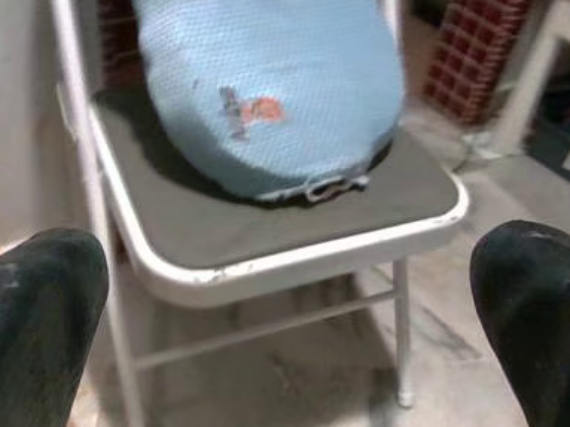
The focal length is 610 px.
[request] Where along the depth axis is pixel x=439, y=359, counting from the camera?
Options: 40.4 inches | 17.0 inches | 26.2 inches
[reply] 40.4 inches
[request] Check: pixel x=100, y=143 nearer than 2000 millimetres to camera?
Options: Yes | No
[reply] Yes
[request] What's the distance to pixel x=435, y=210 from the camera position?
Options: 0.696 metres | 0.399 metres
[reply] 0.696 metres
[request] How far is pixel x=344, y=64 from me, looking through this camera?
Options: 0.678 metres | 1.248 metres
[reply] 0.678 metres
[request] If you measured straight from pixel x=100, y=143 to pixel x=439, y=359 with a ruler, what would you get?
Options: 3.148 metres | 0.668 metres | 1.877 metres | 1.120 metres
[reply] 0.668 metres
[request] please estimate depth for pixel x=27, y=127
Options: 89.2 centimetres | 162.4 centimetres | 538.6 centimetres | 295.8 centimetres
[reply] 89.2 centimetres
